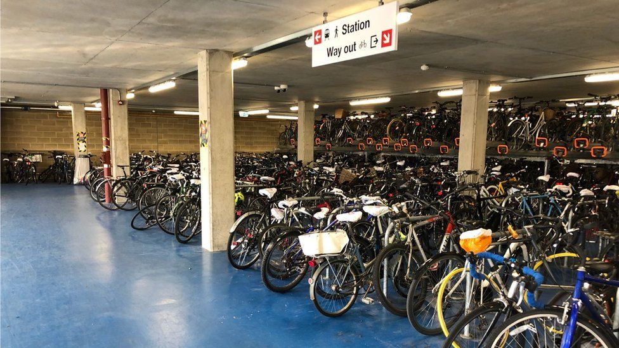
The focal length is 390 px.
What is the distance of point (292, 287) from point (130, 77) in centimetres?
553

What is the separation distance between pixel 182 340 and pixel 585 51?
5.47 m

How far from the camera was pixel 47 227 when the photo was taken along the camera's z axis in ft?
21.3

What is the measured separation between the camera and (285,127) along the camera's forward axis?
16812 mm

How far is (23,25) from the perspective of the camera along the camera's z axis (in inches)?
153

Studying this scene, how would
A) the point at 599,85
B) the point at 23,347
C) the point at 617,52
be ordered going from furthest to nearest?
the point at 599,85
the point at 617,52
the point at 23,347

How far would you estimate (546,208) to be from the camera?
587 centimetres

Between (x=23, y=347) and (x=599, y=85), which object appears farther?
(x=599, y=85)

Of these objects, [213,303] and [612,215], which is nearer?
[213,303]

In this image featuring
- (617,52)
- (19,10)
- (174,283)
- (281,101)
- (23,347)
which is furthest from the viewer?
(281,101)

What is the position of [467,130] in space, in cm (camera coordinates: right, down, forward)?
(292, -81, 726)

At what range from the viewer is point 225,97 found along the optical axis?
201 inches

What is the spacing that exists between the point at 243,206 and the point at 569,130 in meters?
7.65

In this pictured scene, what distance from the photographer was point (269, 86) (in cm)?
852

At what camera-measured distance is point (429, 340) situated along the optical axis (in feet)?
9.80

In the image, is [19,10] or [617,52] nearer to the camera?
[19,10]

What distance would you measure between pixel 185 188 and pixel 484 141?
5453mm

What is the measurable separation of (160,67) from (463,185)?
16.4 ft

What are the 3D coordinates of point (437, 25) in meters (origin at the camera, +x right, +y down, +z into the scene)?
(1.24, -1.44, 3.81)

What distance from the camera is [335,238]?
3154 mm

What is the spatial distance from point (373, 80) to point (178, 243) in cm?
456

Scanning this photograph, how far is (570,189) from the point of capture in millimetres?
5023

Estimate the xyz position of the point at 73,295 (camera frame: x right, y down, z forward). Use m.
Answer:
(-2.25, 1.16, 3.75)
